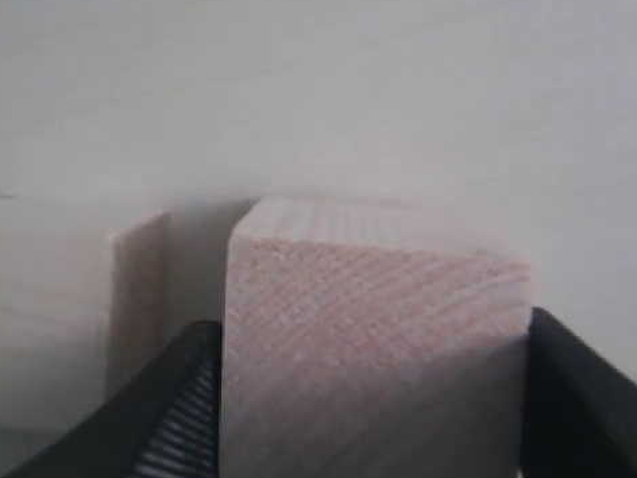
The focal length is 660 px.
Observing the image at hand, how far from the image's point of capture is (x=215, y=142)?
0.160m

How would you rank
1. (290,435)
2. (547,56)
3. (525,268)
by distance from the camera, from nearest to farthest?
(290,435) → (525,268) → (547,56)

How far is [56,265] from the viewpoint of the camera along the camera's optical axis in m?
0.128

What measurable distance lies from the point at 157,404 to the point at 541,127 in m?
0.109

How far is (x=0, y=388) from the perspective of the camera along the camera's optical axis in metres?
0.133

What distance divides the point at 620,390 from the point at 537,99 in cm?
8.5

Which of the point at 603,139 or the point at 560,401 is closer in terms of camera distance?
the point at 560,401

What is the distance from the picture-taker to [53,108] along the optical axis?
0.160m

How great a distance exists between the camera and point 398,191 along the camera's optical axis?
0.160 metres

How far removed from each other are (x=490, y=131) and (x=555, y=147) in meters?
0.016

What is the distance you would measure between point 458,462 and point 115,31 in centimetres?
12.4

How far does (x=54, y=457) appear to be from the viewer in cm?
8.2

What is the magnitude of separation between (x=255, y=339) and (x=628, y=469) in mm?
56

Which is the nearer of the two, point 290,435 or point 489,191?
point 290,435

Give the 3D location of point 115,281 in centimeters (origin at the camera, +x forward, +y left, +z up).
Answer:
(13.0, 3.8, -0.8)

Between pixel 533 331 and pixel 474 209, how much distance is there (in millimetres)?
56

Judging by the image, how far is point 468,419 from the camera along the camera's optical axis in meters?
0.084

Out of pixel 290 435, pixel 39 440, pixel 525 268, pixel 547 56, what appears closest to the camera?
pixel 290 435

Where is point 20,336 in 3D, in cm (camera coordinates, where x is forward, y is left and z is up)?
(13.1, 5.5, -1.8)

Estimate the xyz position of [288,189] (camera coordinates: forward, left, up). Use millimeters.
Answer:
(161, 7, 12)

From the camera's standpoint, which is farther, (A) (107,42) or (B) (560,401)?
(A) (107,42)

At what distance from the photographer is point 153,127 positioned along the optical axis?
160 mm

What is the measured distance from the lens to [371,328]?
4.18 inches
